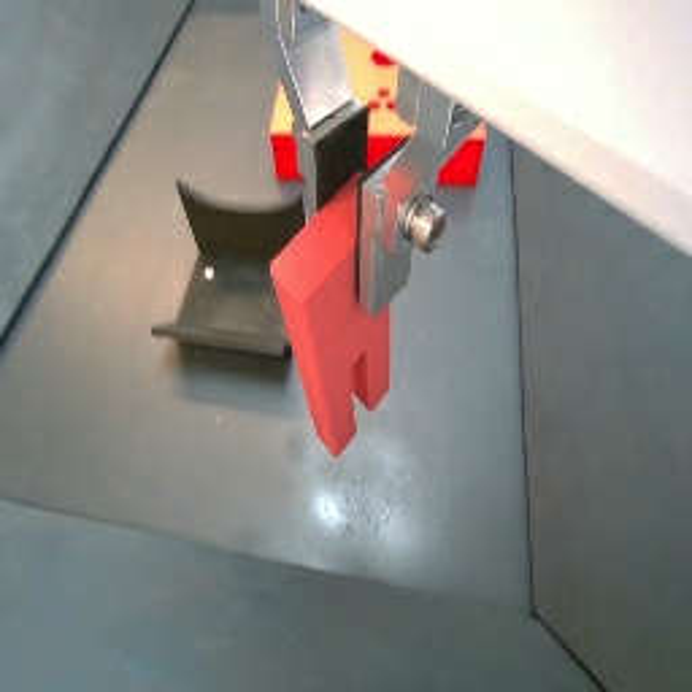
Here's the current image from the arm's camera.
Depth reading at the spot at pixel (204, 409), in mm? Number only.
377
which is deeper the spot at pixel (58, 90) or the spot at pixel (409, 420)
spot at pixel (58, 90)
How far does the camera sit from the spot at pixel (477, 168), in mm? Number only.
460
